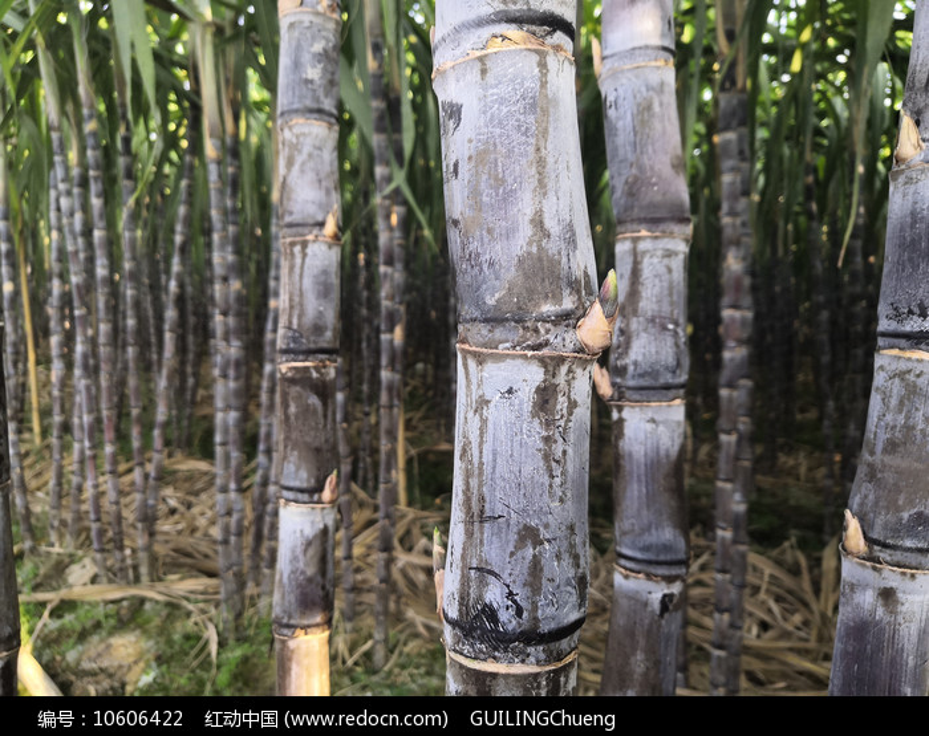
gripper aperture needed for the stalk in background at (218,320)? about 0.03 m
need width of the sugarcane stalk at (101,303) about 0.04 m
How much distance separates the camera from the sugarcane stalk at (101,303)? about 1.92 m
